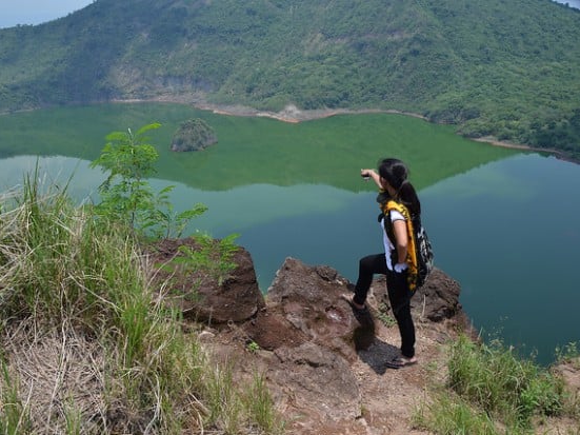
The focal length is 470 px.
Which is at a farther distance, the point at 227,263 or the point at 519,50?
the point at 519,50

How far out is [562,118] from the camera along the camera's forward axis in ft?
115

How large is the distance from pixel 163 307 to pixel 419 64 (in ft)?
194

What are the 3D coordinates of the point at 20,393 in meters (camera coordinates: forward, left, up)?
(1.44, 0.83, -0.54)

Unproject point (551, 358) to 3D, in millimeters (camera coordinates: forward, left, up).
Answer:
(12881, -7224, -3902)

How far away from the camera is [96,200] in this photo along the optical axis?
3087 millimetres

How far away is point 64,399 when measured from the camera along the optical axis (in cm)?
147

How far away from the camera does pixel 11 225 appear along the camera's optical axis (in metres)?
1.71

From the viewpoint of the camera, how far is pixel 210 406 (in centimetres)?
164

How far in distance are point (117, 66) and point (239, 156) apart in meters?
51.4

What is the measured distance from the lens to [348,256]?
19991 mm

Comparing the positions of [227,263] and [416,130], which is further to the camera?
[416,130]

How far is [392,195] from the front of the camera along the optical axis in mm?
2660

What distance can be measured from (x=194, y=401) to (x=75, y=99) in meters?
80.1

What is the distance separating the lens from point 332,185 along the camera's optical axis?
31022mm

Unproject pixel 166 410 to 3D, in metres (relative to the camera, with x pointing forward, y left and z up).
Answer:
(1.55, 0.41, -0.64)

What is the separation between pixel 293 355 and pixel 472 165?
33.1 meters

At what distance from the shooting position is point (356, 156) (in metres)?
37.6

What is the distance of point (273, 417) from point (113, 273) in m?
0.78

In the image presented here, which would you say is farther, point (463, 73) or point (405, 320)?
point (463, 73)

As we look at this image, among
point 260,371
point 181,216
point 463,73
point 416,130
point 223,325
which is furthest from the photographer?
point 463,73

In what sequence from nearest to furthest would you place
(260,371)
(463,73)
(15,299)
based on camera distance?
(15,299), (260,371), (463,73)

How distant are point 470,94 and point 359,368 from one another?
4960cm
